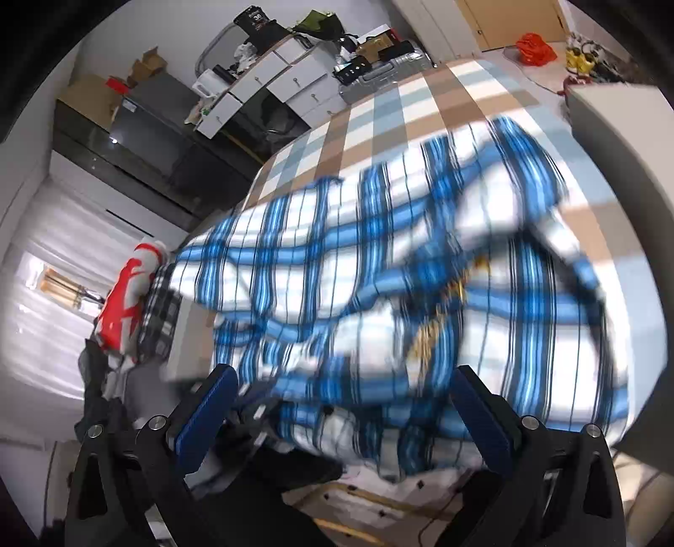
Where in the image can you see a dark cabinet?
(138,139)

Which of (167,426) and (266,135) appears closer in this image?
(167,426)

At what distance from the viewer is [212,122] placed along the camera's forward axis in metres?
1.209

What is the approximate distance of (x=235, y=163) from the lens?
5.217ft

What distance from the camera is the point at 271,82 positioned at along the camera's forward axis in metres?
1.033

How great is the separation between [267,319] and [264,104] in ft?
6.158

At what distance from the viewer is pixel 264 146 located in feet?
5.052

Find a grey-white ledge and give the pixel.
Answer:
[624,134]

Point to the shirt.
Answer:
(379,260)

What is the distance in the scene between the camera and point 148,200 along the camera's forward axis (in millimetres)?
1860

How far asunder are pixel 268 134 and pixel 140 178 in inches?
51.58

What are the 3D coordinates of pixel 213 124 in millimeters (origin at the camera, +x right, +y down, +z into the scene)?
(-827, -1058, 1223)

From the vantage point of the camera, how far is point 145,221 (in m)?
2.101

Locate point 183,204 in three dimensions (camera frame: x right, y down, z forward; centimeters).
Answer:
(-148.4, -80.9, 195.4)

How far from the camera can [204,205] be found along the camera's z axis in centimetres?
197.1

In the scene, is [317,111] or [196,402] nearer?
[196,402]

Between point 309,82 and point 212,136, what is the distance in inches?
29.02

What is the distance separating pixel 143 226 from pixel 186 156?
1292 mm

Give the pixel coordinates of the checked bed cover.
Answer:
(421, 110)

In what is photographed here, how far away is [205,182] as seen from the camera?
1704 mm

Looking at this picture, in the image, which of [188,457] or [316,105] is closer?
[188,457]
